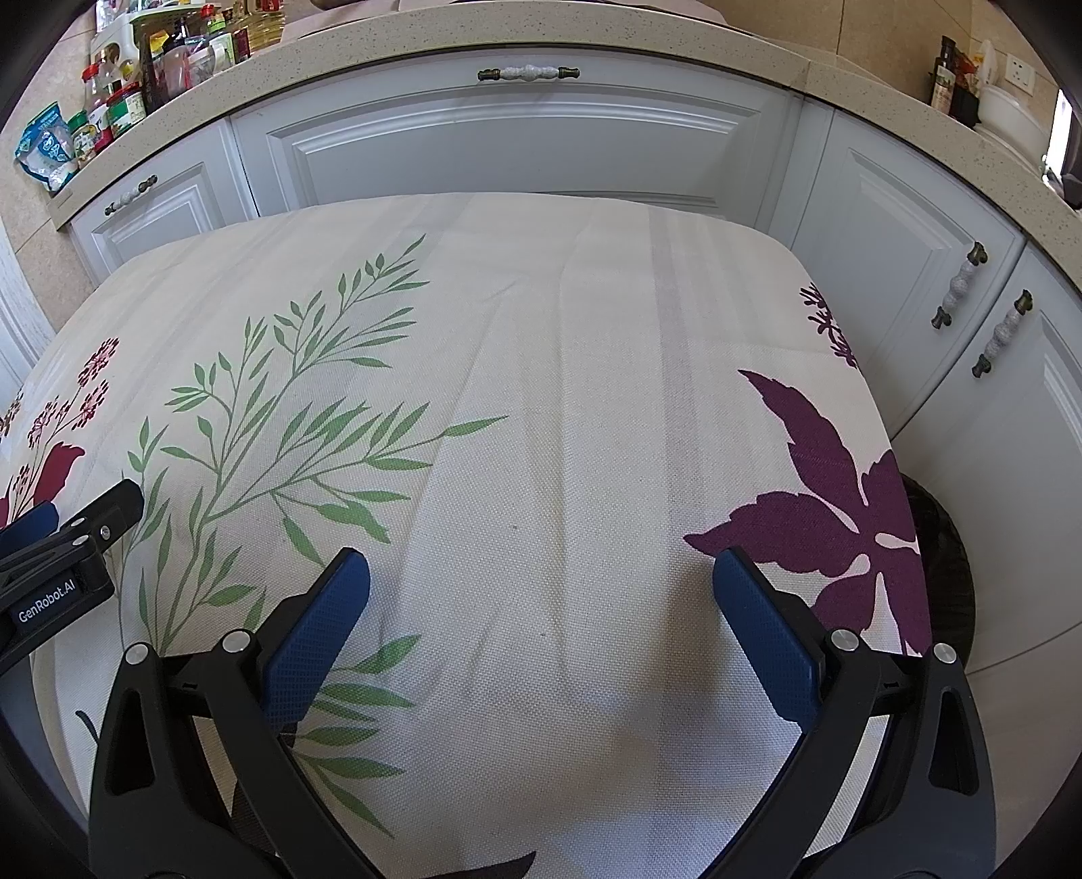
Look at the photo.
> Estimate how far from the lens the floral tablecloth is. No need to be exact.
Close to 14 centimetres.
